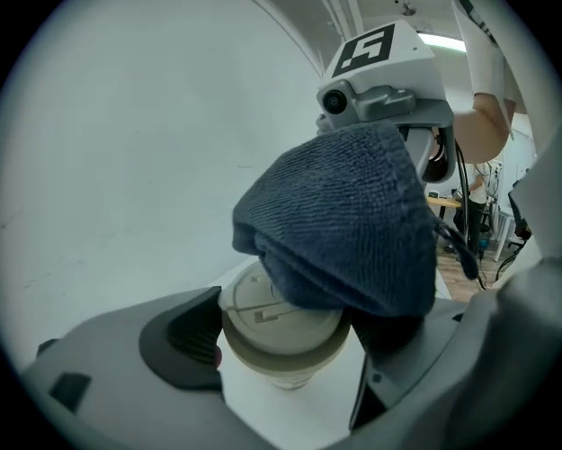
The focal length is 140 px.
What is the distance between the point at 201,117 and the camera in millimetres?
299

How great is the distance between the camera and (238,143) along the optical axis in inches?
16.64

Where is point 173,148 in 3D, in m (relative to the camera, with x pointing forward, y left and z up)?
(0.261, 0.272, 0.191)

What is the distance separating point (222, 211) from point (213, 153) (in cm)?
18.3

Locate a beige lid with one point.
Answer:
[270,328]

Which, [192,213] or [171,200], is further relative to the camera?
[192,213]

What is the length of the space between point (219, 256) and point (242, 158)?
13.67 inches

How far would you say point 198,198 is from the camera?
1.122 ft

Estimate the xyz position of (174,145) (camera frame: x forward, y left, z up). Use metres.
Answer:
(0.262, 0.270, 0.200)

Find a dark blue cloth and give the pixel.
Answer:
[352, 226]

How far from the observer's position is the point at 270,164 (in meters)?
0.567

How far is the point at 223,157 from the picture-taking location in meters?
0.387

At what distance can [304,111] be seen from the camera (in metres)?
0.740

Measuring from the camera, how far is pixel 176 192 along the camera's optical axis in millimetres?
291

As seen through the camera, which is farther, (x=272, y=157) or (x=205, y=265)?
(x=272, y=157)

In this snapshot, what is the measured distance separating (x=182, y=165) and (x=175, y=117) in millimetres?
134

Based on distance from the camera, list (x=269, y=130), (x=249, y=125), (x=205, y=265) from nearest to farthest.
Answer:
(x=205, y=265)
(x=249, y=125)
(x=269, y=130)

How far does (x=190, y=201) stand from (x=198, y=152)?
139 mm

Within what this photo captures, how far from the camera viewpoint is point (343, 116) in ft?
0.309
